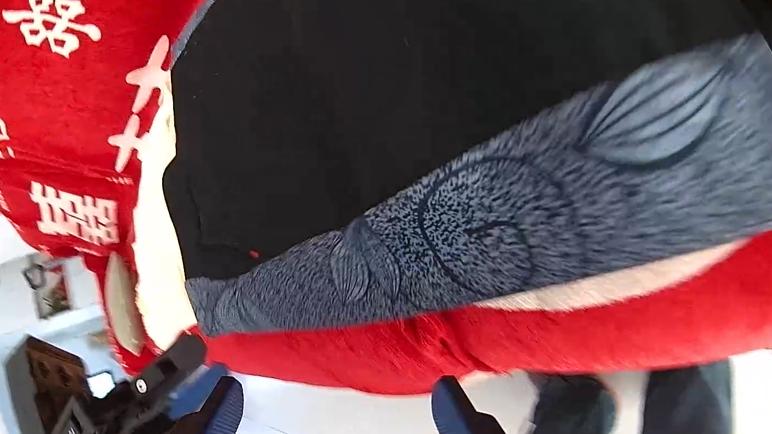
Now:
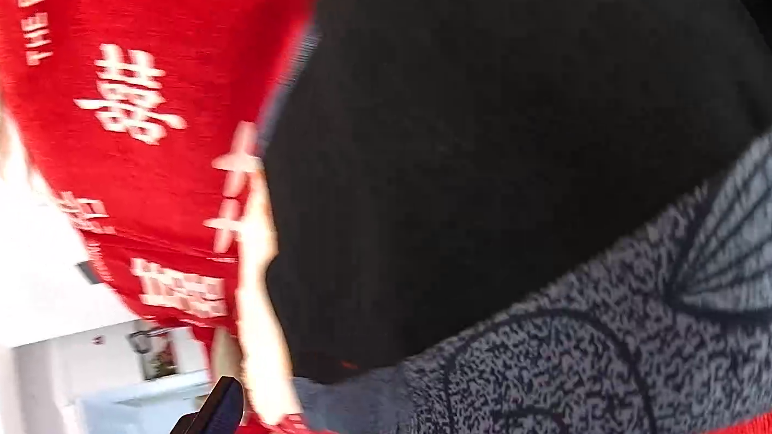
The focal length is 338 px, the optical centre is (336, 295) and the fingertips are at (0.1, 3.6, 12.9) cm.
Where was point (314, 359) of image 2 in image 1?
[218, 253]
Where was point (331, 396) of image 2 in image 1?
[234, 287]
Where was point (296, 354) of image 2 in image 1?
[194, 251]
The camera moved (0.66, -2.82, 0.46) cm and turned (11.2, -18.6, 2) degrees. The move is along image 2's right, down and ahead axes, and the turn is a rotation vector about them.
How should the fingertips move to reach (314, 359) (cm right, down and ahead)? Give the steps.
In image 1: (218, 253)
Lens distortion: too large to triangulate
Depth ≈ 22.7 cm
Right of the camera = (x - centre x) * depth / focal length = (314 - 336) * 22.7 / 338 = -1.5 cm
Down from the camera = (y - centre y) * depth / focal length = (359 - 295) * 22.7 / 338 = 4.3 cm
From the fingertips = (right, down, depth) - fingertips = (-1.5, 4.3, 22.7) - (0.1, 3.6, 12.9) = (-1.6, 0.7, 9.8) cm
Between the fingers? no
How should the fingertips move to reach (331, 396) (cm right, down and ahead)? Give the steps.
In image 1: (234, 287)
Lens distortion: too large to triangulate
Depth ≈ 21.3 cm
Right of the camera ≈ -0.3 cm
Down from the camera ≈ 6.6 cm
From the fingertips = (right, down, depth) - fingertips = (-0.3, 6.6, 21.3) - (0.1, 3.6, 12.9) = (-0.4, 3.0, 8.4) cm
Between the fingers? no
